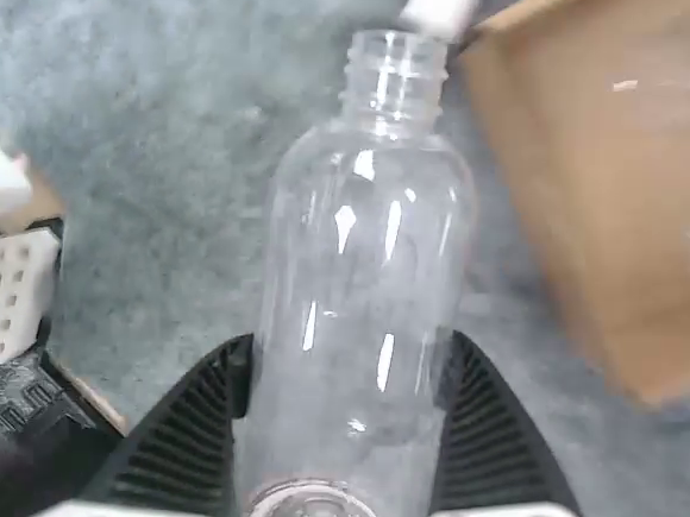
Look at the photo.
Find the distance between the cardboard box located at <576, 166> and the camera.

8.6 inches

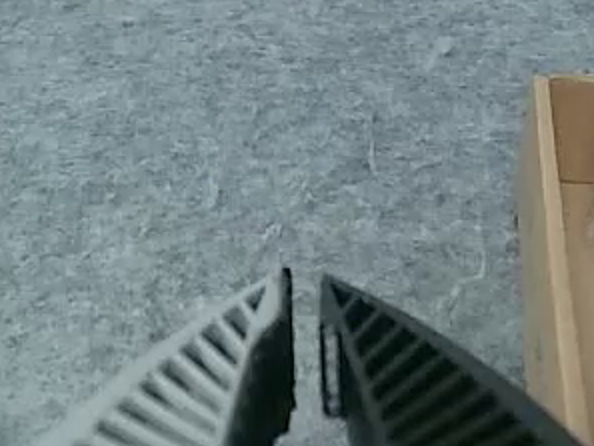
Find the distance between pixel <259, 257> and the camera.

14.6 inches

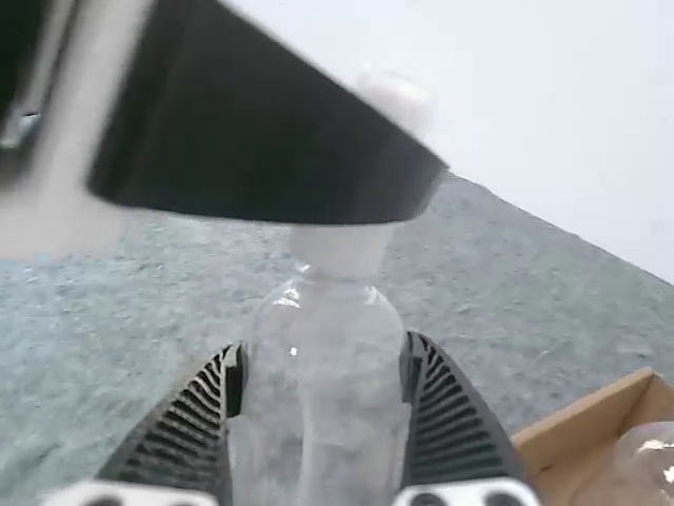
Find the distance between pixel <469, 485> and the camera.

3.0 inches

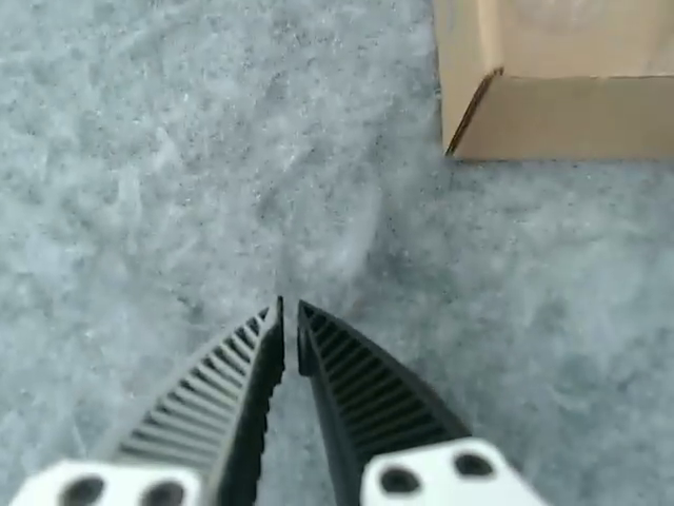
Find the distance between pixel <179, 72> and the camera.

6.8 inches

